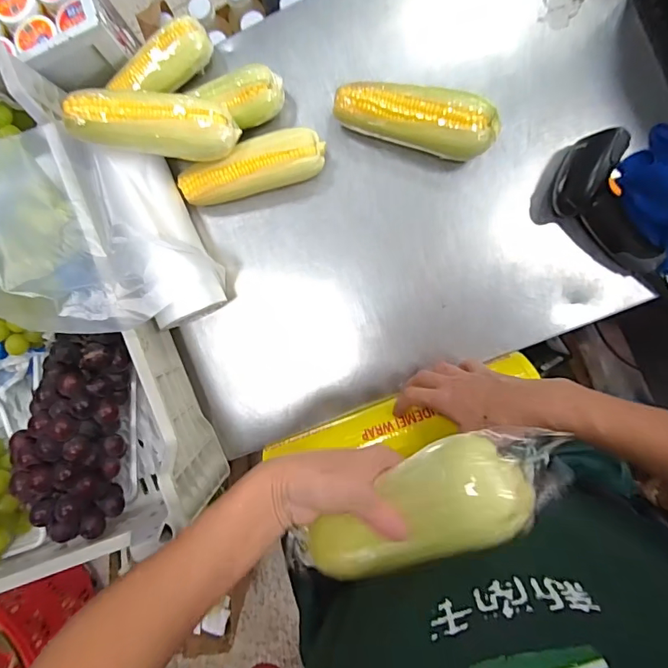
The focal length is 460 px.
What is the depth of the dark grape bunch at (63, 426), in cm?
49.8
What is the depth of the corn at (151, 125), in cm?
49.8
